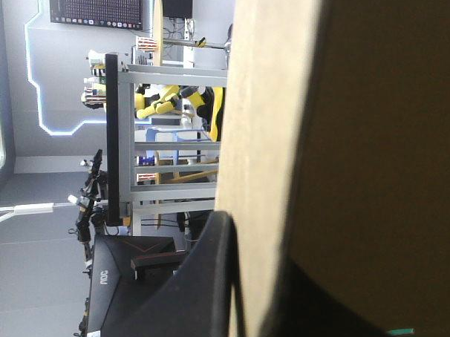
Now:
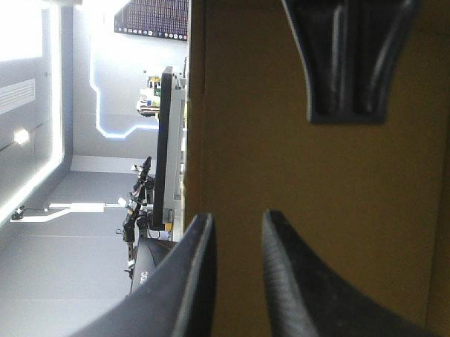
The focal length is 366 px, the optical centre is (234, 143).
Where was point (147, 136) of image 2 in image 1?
[96, 131]
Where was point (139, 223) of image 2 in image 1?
[94, 220]
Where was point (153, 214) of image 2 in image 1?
[109, 210]
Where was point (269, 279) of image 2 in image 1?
on the gripper
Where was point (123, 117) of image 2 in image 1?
[69, 113]
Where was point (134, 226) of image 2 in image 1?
[88, 223]
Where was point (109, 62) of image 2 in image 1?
[48, 54]
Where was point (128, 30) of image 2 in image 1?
[66, 20]
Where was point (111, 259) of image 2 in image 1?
[67, 263]
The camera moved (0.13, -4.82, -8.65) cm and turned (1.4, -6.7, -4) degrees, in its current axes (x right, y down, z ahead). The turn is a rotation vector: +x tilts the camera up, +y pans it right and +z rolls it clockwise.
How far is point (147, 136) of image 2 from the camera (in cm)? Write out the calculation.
Same point in image 1: (96, 131)
Lens distortion: small
With the camera's turn undone = (96, 131) rotated by (-1.4, 6.7, 4) degrees = (144, 132)
Disparity in y = 132 - 136 = -4 px, too small to triangulate
Depth by eye ≈ 527.1 cm
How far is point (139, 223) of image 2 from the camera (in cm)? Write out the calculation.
Same point in image 1: (94, 220)
Lens distortion: small
With the camera's turn undone = (94, 220) rotated by (-1.4, 6.7, 4) degrees = (135, 218)
Disparity in y = 218 - 223 = -5 px, too small to triangulate
Depth by eye ≈ 271.9 cm
